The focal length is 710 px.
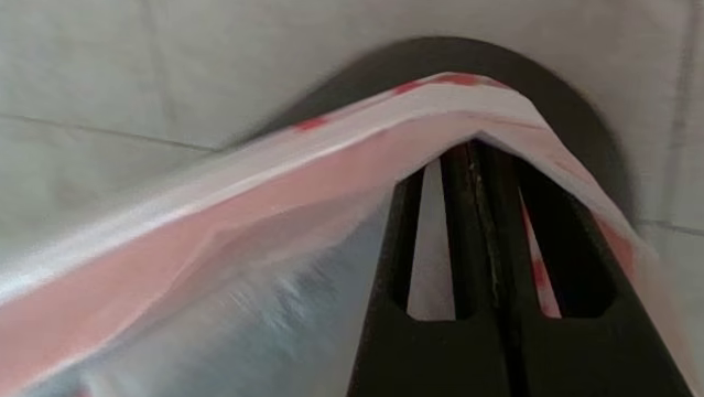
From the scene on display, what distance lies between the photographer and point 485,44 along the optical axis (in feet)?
1.116

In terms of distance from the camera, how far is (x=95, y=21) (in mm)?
452

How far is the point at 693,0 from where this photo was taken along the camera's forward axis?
0.932 feet

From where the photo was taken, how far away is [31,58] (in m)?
0.495

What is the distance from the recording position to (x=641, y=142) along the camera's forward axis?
0.331m

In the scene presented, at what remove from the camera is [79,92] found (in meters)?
0.492

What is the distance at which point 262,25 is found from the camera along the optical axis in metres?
0.396

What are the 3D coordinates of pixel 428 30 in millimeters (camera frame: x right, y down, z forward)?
(38, -85, 351)

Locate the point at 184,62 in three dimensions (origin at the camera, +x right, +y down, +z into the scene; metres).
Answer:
(-0.102, -0.084, 0.437)

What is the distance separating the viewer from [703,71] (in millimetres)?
299

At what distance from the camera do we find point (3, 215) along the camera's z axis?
24.28 inches
